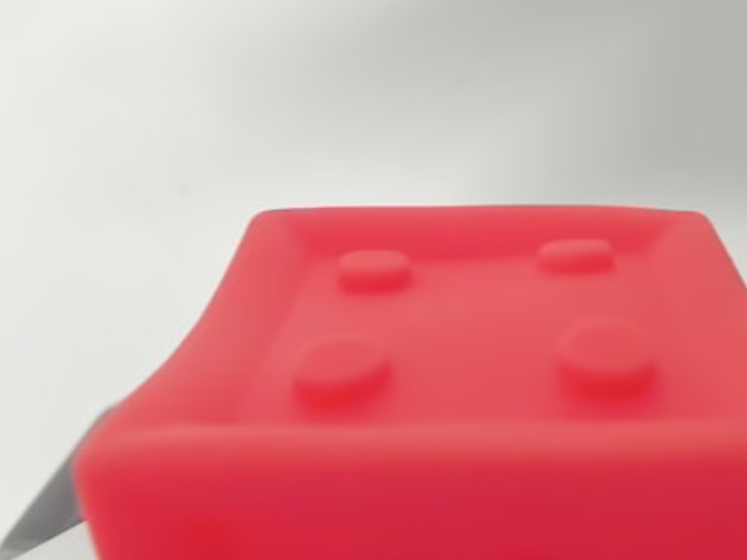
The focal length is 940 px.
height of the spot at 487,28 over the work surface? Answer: 0.0 cm
